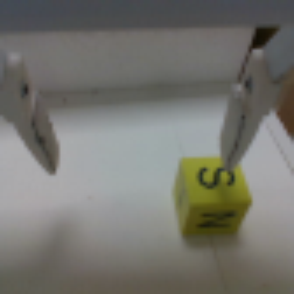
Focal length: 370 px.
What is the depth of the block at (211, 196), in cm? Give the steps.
Actual size ≈ 4.1 cm
Edges: (211, 159), (211, 232)
Size in the image = 232 - 159 = 73 px
Depth = focal length × actual size / size in the image = 370 × 4.1 / 73 = 20.8 cm
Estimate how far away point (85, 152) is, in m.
0.245
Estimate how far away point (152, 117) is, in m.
0.272
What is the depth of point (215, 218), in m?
0.201
